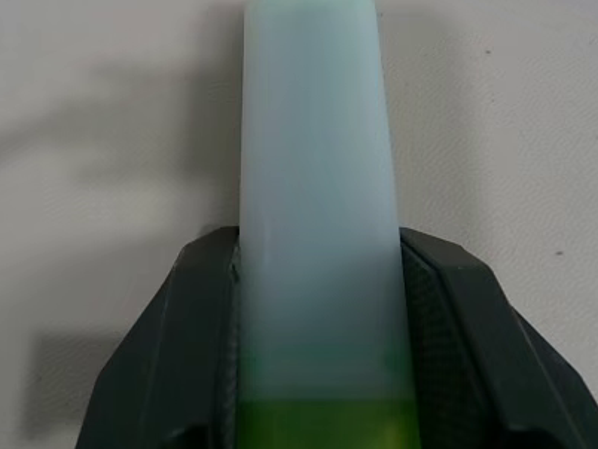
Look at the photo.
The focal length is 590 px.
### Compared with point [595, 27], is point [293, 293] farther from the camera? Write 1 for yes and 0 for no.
0

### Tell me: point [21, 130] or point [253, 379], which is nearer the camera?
Point [253, 379].

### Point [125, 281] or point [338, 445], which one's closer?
Point [338, 445] is in front.

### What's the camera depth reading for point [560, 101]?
The depth is 11.8 cm.

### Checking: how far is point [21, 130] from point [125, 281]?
About 3.8 cm apart.

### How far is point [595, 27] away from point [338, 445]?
roughly 10.2 cm

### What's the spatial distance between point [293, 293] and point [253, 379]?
Around 1.4 cm, point to point.

